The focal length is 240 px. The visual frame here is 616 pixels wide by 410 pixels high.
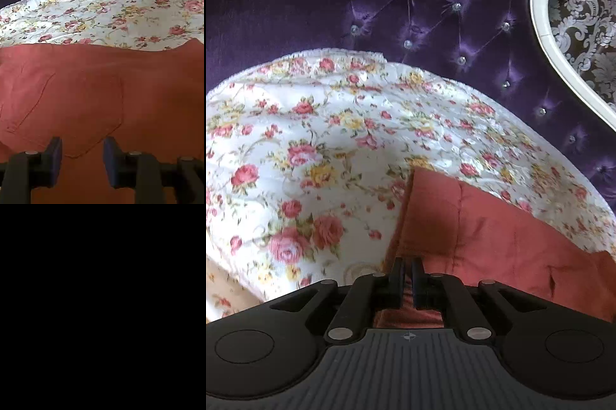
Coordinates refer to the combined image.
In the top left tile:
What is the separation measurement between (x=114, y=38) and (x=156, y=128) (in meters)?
0.186

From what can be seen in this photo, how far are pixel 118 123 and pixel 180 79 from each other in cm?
7.5

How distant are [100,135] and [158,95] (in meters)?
0.069

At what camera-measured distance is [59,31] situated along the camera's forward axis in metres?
0.415

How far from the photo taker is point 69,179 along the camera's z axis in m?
0.205

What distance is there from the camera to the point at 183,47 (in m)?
0.260

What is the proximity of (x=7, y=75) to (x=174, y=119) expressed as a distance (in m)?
0.246

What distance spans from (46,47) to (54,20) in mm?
140

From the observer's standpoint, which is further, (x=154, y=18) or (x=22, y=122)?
(x=154, y=18)

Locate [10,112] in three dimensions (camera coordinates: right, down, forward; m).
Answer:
(-0.112, 0.014, 0.280)

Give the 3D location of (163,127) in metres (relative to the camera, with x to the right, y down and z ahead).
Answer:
(0.056, 0.023, 0.212)

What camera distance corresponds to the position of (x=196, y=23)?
327 millimetres

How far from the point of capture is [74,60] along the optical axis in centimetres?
30.3

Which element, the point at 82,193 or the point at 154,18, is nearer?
the point at 82,193

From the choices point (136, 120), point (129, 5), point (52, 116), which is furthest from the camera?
point (129, 5)

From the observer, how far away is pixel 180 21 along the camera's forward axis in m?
0.340

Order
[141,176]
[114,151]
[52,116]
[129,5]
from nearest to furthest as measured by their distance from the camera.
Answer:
[141,176], [114,151], [52,116], [129,5]

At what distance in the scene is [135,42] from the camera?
332mm

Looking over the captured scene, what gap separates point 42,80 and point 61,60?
40 mm

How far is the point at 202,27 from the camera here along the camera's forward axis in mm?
314

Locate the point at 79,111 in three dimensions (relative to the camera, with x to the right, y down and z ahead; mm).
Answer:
(-24, 10, 251)

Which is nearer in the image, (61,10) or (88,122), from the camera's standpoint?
(88,122)

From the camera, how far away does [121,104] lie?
0.240 metres
